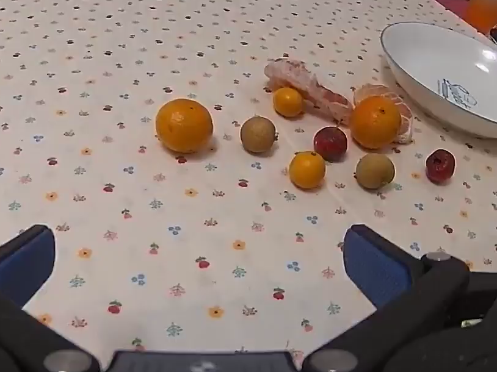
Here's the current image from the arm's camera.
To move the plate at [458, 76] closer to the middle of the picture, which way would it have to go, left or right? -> Left
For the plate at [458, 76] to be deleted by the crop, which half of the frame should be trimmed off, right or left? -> Right
